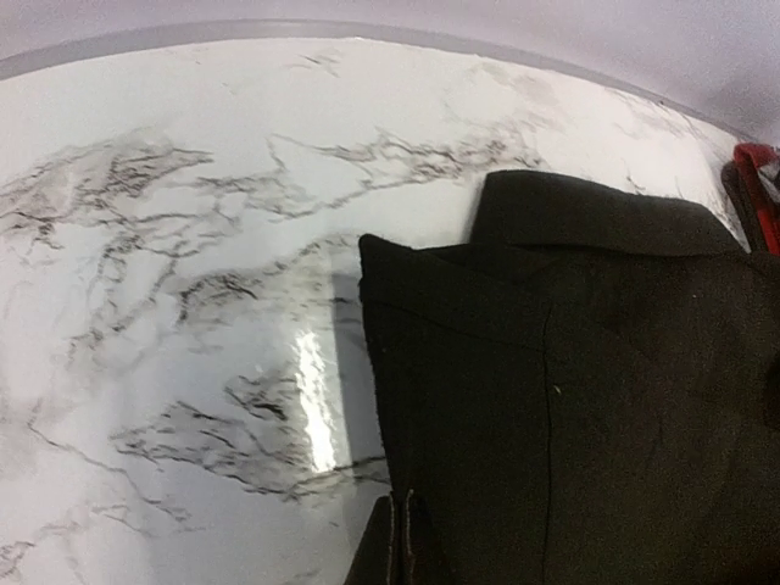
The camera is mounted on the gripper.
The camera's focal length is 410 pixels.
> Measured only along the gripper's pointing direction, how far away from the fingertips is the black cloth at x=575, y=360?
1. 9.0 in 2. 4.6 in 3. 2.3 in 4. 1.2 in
3.
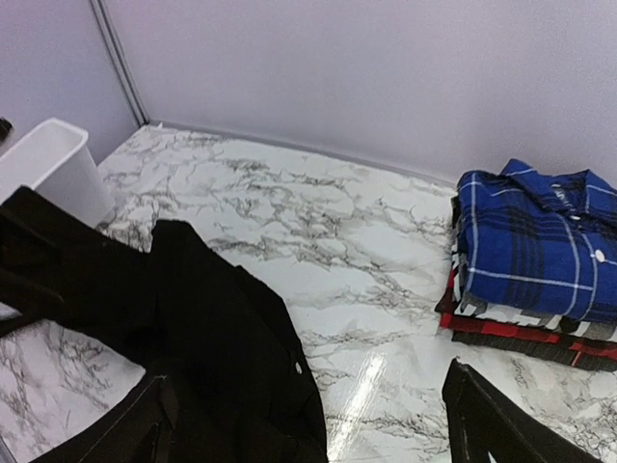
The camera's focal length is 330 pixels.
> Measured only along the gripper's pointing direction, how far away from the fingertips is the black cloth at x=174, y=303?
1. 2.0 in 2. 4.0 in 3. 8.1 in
3.
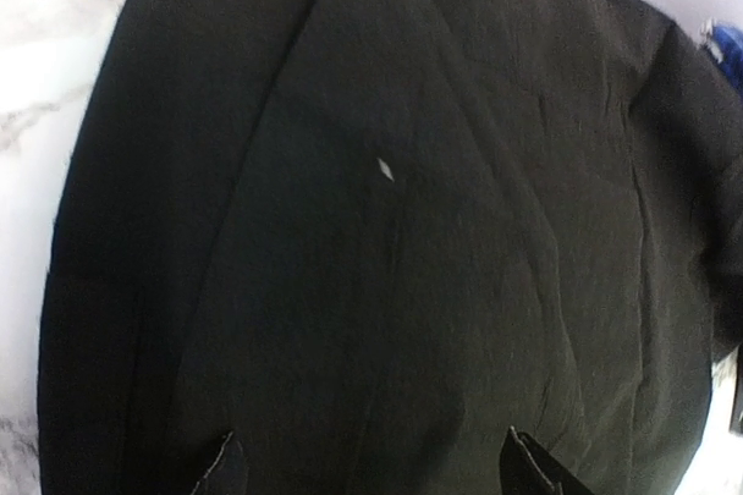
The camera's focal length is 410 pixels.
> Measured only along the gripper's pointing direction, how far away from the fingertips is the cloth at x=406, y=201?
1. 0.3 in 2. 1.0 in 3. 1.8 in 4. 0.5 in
3.
